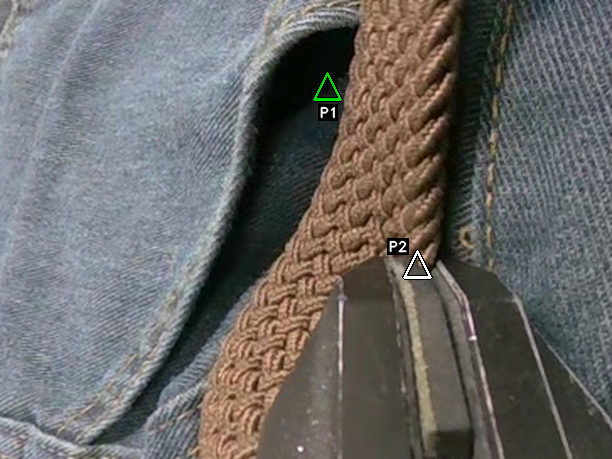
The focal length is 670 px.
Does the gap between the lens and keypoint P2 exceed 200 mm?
No
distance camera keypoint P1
About 120 mm
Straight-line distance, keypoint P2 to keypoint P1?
About 44 mm
